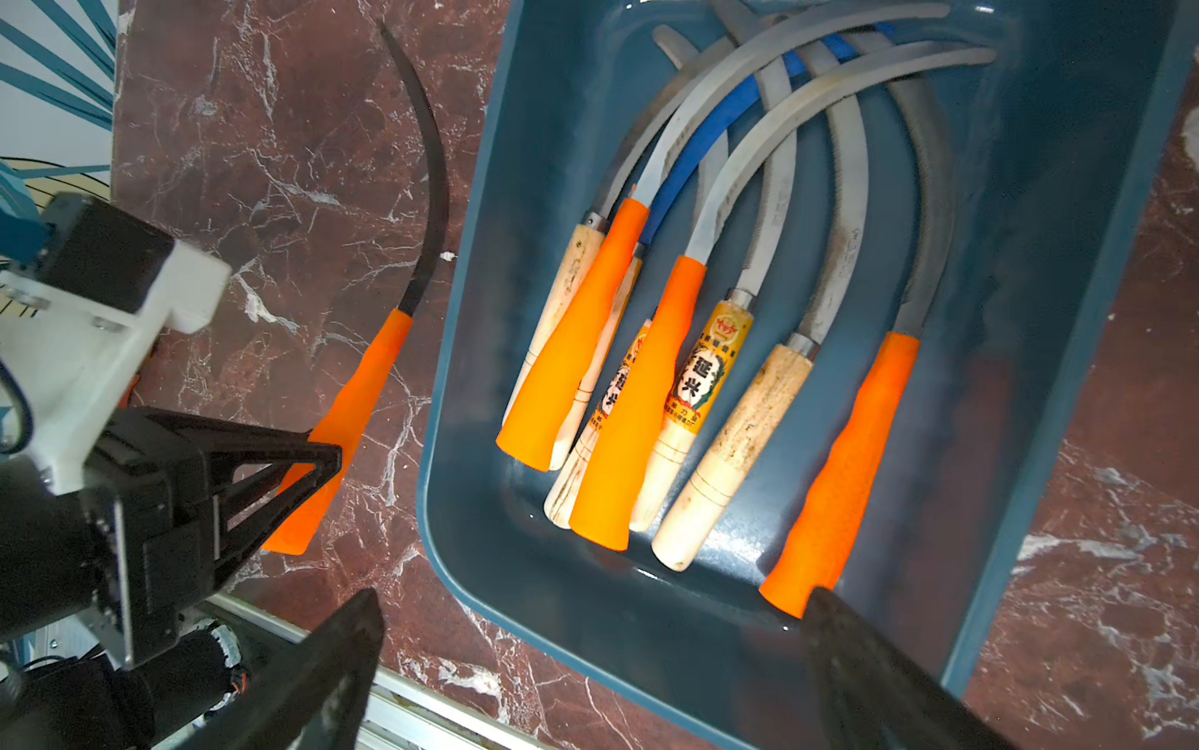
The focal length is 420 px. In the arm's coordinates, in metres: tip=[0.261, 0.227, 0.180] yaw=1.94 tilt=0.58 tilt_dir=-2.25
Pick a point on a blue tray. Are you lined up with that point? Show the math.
Blue tray: at (1059, 118)
Spot straight below the gripper: (670, 477)
Gap right in the image ~ 0.157 m
Gap up in the image ~ 0.149 m
Image right, in the arm's axes = (cos(yaw), sin(yaw)) = (cos(1.94), sin(1.94)) = (-0.361, 0.933)
Image up, in the arm's axes = (-sin(yaw), cos(yaw)) = (-0.933, -0.361)
Move = gap right * image right + gap up * image up = 0.157 * (-0.361, 0.933) + 0.149 * (-0.933, -0.361) = (-0.196, 0.093) m
New position = tip + move = (0.261, 0.227) + (-0.196, 0.093) = (0.065, 0.320) m
Length of the move = sqrt((-0.196)**2 + 0.093**2) = 0.217 m
Lined up (within 0.02 m)? 0.217 >= 0.02, so no
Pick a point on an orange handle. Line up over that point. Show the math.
Orange handle: at (822, 537)
Spot straight below the gripper: (670, 477)
Gap right in the image ~ 0.075 m
Gap up in the image ~ -0.025 m
Image right, in the arm's axes = (cos(yaw), sin(yaw)) = (cos(1.94), sin(1.94)) = (-0.361, 0.933)
Image up, in the arm's axes = (-sin(yaw), cos(yaw)) = (-0.933, -0.361)
Move = gap right * image right + gap up * image up = 0.075 * (-0.361, 0.933) + (-0.025) * (-0.933, -0.361) = (-0.004, 0.079) m
New position = tip + move = (0.261, 0.227) + (-0.004, 0.079) = (0.257, 0.306) m
Length of the move = sqrt((-0.004)**2 + 0.079**2) = 0.079 m
Lined up already (within 0.02 m)? 0.079 >= 0.02, so no
